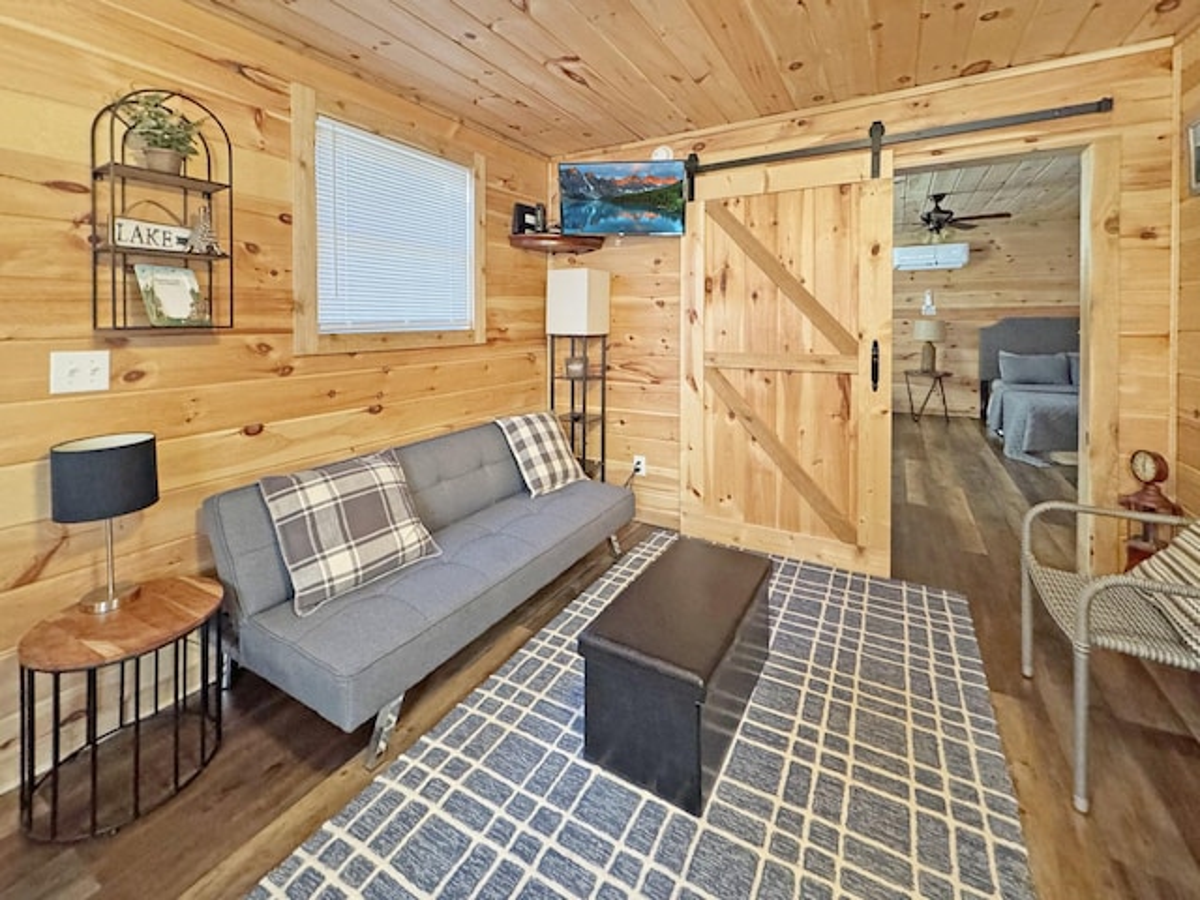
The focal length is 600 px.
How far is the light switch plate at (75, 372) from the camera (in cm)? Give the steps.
Edges: (48, 372), (110, 372)
Physical size: about 18.9 cm
Size in the image = 110 - 48 = 62 px
Distance from the camera = focal length * physical size / size in the image = 600 * 18.9 / 62 = 182.9 cm
